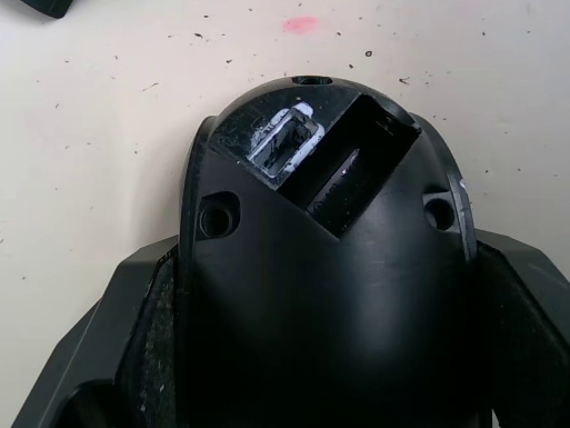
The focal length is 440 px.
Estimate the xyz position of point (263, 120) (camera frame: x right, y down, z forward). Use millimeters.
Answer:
(-4, -19, 86)

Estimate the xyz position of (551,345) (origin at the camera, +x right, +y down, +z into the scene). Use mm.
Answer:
(36, 18, 60)

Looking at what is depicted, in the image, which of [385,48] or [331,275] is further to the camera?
[385,48]

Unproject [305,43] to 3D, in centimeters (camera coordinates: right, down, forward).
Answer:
(0.6, -5.0, 12.6)

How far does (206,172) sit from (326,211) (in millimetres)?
24

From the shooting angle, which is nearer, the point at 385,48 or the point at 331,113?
the point at 331,113

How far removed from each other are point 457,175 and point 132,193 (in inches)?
3.15

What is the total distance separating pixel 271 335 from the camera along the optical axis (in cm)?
7.4

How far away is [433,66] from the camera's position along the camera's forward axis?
0.124m

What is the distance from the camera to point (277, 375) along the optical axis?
7.4cm

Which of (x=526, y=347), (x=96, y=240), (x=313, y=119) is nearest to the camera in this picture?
(x=526, y=347)

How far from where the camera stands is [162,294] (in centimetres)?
7.4

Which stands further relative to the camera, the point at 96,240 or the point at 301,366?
the point at 96,240

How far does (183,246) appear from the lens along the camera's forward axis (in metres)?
0.079

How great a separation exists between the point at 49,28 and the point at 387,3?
0.339 ft

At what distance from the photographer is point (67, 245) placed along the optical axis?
0.113 metres

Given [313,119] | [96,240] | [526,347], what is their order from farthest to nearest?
[96,240] > [313,119] > [526,347]

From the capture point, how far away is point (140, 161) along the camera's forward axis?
0.386 ft

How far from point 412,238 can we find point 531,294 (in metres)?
0.021

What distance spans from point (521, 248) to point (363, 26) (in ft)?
0.266

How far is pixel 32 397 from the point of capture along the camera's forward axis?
57 millimetres

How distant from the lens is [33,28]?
5.11 inches
